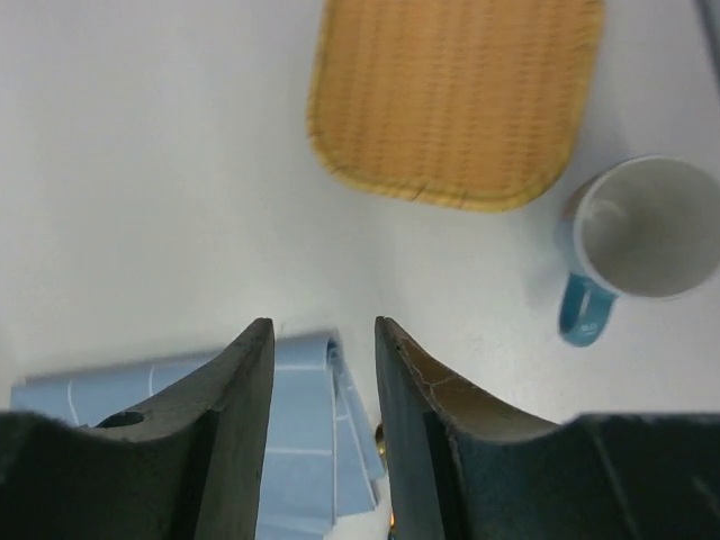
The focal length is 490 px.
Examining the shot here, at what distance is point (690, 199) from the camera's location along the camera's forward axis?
0.280m

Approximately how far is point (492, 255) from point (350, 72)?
180 mm

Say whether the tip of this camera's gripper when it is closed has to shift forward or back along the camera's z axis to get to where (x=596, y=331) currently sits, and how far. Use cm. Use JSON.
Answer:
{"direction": "forward", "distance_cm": 15.1}

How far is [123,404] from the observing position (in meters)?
0.425

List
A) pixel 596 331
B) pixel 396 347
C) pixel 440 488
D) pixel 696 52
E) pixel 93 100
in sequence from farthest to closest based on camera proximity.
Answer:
pixel 93 100 > pixel 696 52 > pixel 596 331 > pixel 396 347 > pixel 440 488

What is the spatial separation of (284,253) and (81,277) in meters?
0.195

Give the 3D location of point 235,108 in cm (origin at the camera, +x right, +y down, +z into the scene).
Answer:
(-10.5, -13.6, 40.4)

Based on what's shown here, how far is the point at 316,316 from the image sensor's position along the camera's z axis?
40.7 centimetres

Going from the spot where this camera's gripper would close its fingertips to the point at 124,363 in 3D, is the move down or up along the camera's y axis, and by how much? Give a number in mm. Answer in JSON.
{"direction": "down", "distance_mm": 69}

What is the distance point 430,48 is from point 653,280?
0.225m

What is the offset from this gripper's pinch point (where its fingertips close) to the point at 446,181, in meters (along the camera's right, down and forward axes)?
(0.075, -0.083, 0.220)

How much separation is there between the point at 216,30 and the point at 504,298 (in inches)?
12.76

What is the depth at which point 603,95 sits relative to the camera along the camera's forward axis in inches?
14.56

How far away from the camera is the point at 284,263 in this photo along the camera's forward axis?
407 mm

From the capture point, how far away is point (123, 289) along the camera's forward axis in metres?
0.426

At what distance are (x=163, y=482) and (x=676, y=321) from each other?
413 mm

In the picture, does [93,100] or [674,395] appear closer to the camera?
[674,395]

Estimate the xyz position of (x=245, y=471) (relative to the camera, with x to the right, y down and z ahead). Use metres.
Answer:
(-0.022, 0.039, 0.092)

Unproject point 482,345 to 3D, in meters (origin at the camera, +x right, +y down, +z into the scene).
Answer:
(0.096, 0.060, 0.392)

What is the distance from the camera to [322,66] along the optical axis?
37.2 cm

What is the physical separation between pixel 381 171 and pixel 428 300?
10.9 centimetres

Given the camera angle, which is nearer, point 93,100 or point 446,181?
point 446,181

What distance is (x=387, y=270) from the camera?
397mm

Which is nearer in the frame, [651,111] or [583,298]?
[583,298]

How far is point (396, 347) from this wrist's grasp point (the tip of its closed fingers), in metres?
0.040

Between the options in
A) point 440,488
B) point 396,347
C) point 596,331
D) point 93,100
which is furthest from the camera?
point 93,100

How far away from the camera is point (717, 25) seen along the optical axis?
376 mm
